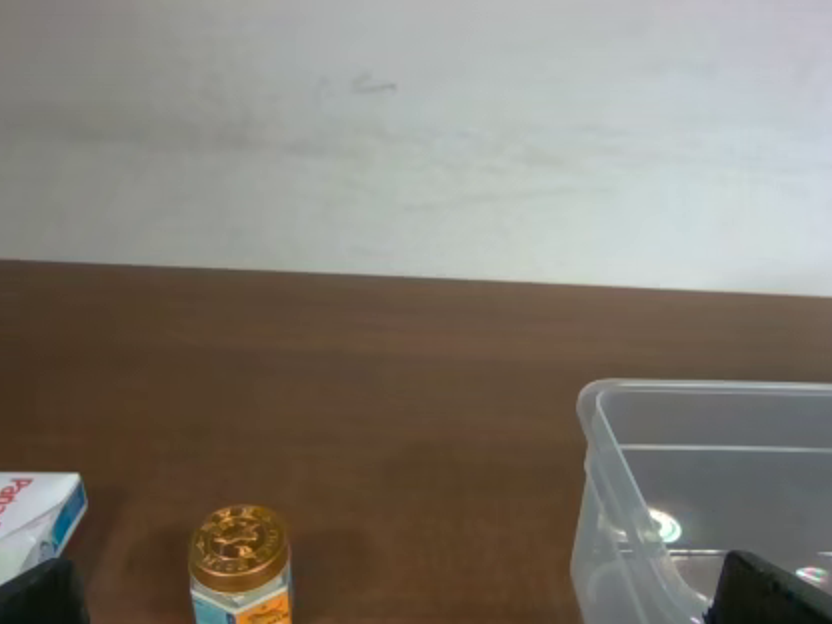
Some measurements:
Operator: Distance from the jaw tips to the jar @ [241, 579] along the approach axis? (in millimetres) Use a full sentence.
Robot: Moving straight along its axis, the tool tip reaches the level of the jar @ [241, 579] after 117 mm.
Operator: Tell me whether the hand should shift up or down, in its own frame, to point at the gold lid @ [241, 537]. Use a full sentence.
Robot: In gripper coordinates, the vertical direction toward the gold lid @ [241, 537] is down.
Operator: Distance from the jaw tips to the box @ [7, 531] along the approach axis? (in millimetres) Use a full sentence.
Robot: Moving straight along its axis, the tool tip reaches the level of the box @ [7, 531] after 150 mm.
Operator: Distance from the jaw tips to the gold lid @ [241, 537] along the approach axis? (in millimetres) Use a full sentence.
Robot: Moving straight along its axis, the tool tip reaches the level of the gold lid @ [241, 537] after 134 mm.
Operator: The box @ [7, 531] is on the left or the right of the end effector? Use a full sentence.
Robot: To center on the box @ [7, 531], the arm must translate left.
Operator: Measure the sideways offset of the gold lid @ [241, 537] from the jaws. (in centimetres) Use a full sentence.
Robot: In the left-right direction, the gold lid @ [241, 537] is displaced from the claw by 6.7 cm to the left.
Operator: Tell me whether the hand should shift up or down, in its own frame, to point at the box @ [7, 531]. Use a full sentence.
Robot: In the gripper's frame, pointing straight at the box @ [7, 531] requires the gripper to move down.
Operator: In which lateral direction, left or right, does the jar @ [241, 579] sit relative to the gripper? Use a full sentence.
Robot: To reach the jar @ [241, 579], the hand has to go left.
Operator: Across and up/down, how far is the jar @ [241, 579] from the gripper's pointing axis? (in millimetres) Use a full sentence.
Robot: In the gripper frame, pointing the fingers straight at the jar @ [241, 579] calls for a shift of 64 mm to the left and 114 mm down.
